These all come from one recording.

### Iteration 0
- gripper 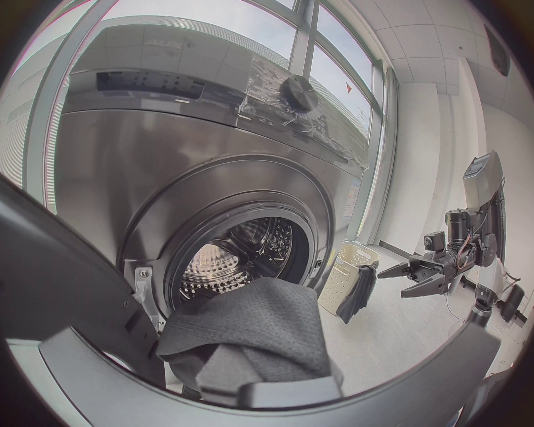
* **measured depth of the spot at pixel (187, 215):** 16.2 cm
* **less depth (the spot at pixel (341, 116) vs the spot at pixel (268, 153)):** the spot at pixel (268, 153)
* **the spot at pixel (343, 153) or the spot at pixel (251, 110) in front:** the spot at pixel (251, 110)

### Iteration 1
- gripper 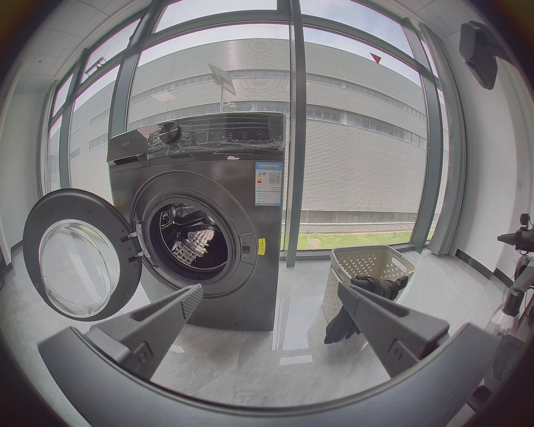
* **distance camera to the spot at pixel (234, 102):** 81.6 cm
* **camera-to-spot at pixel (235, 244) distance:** 41.5 cm

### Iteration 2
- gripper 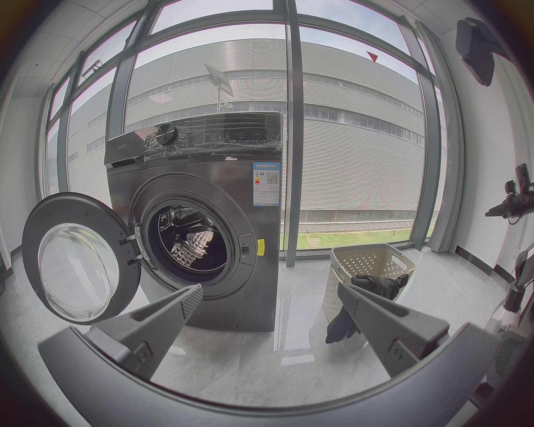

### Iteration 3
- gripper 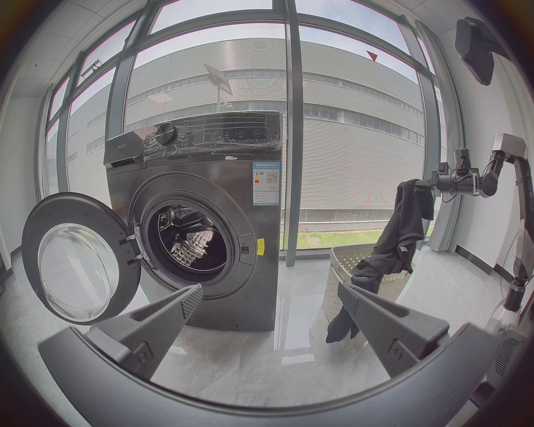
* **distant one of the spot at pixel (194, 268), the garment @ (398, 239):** the spot at pixel (194, 268)
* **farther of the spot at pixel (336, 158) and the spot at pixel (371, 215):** the spot at pixel (371, 215)
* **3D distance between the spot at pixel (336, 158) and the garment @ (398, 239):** 72.7 cm
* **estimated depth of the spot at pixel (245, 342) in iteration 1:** 50.0 cm
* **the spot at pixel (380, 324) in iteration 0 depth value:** 59.7 cm
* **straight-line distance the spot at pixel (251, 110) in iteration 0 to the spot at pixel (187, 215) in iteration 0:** 14.8 cm
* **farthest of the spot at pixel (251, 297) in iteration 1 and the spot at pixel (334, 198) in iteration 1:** the spot at pixel (334, 198) in iteration 1
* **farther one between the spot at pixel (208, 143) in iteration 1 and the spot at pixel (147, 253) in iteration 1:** the spot at pixel (147, 253) in iteration 1
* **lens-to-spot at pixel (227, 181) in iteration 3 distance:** 34.6 cm
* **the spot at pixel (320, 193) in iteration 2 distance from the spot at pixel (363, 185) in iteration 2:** 37.8 cm
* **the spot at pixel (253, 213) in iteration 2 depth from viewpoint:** 37.3 cm
